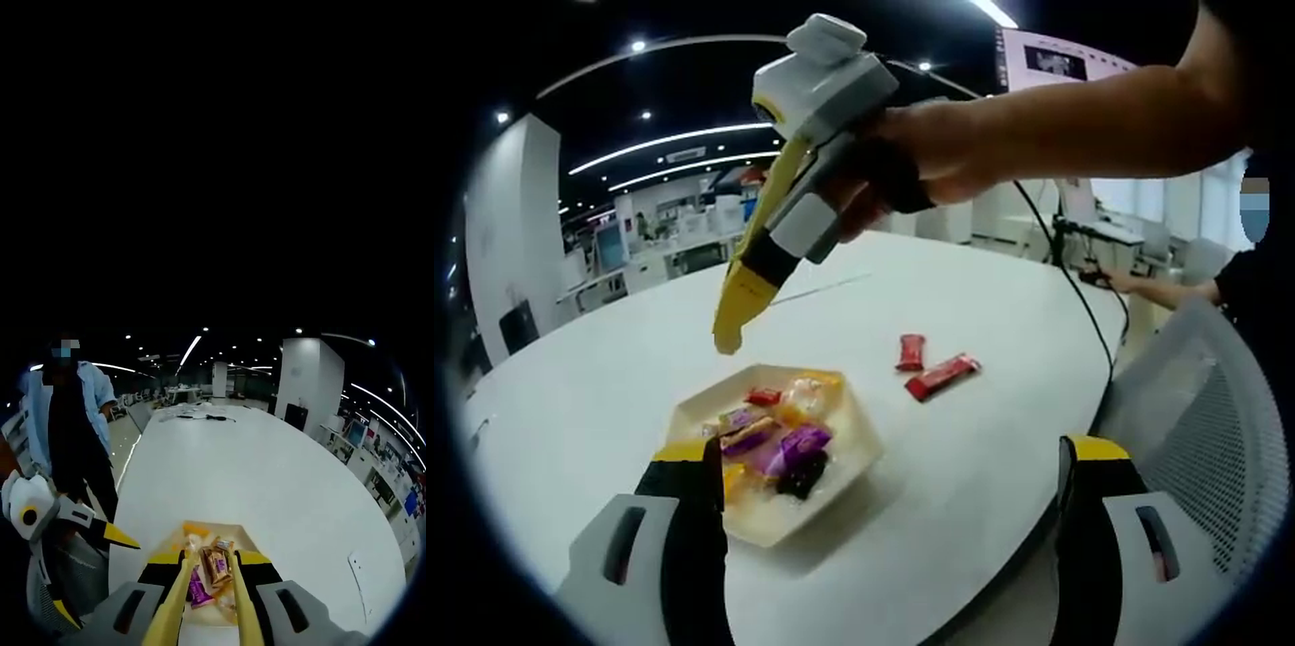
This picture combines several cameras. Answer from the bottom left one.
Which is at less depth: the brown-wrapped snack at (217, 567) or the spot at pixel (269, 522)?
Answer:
The brown-wrapped snack at (217, 567).
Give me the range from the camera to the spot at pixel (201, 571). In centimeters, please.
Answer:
22.5 cm.
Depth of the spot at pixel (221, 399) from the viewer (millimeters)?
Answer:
4640 mm.
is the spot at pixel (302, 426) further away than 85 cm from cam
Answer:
Yes.
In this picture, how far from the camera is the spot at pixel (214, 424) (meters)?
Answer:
0.805 m.
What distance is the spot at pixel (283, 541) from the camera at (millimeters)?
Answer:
274 mm.
